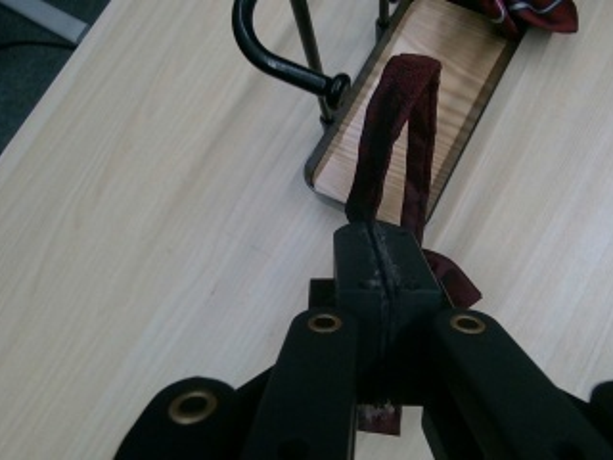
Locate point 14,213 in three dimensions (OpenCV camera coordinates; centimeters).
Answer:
(-26.3, -1.5, 38.8)

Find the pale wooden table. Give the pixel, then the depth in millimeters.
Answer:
[117,238], 361 millimeters

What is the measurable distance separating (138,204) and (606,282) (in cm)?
36.9

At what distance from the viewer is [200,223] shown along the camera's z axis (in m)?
0.348

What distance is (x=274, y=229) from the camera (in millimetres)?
335

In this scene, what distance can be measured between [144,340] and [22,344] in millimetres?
111

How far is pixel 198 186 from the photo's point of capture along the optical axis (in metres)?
0.356

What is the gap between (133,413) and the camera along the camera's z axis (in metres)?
0.326

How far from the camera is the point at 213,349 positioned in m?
0.324

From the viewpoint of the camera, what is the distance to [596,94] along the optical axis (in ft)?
1.005

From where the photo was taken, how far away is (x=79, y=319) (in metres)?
0.352

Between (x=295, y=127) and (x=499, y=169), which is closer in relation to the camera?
(x=499, y=169)

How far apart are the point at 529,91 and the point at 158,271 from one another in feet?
1.092

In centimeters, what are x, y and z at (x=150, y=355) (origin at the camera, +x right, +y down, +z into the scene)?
(-12.2, 9.9, 33.3)

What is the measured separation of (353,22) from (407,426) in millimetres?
331

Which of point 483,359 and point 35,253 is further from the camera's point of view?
point 35,253

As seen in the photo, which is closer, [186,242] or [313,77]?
[313,77]

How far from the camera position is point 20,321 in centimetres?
36.3
